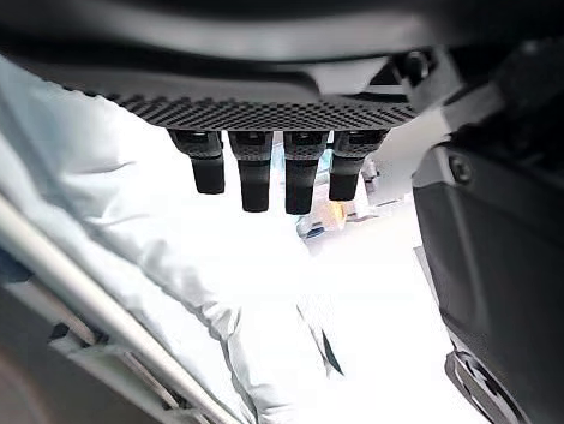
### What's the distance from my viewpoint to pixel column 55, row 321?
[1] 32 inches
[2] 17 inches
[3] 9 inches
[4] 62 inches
2

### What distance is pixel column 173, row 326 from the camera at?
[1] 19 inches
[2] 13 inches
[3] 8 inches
1

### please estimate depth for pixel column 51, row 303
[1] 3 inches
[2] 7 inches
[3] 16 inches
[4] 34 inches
3

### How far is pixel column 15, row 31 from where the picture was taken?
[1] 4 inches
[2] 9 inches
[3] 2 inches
3

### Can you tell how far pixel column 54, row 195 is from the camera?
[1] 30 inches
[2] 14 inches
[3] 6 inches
2

